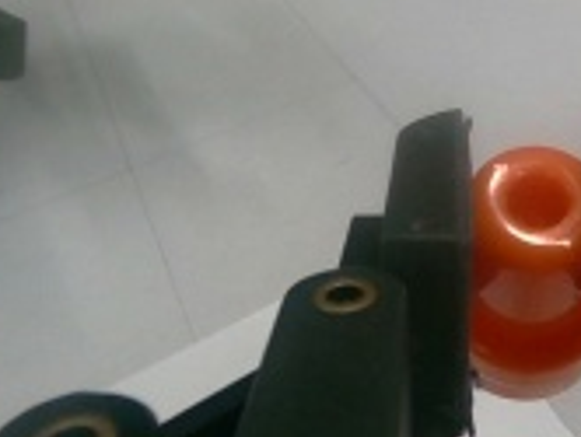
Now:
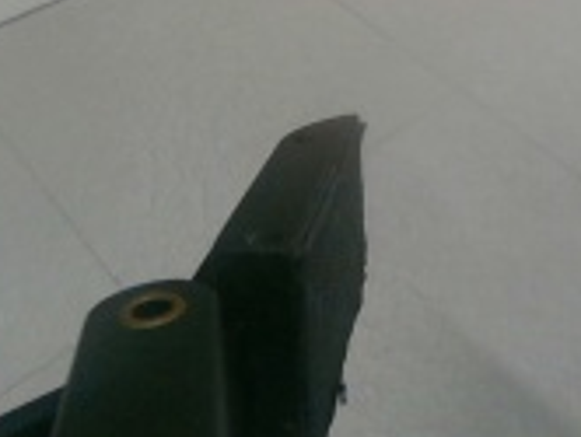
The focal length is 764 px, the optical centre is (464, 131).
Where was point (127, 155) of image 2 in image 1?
out of view
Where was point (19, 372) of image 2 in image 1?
out of view
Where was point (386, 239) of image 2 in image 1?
out of view
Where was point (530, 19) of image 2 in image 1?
out of view
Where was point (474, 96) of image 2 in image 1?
out of view
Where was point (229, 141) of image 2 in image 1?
out of view
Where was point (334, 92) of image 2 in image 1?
out of view
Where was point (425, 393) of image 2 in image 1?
out of view
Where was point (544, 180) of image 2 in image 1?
out of view
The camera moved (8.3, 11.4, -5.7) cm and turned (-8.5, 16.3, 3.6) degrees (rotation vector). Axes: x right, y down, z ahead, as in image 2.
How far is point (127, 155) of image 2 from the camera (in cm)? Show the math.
In image 1: out of view, so can't triangulate
Depth by eye ~ 18.0 cm
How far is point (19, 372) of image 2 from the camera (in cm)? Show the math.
In image 1: out of view, so can't triangulate
Depth by eye ~ 14.4 cm
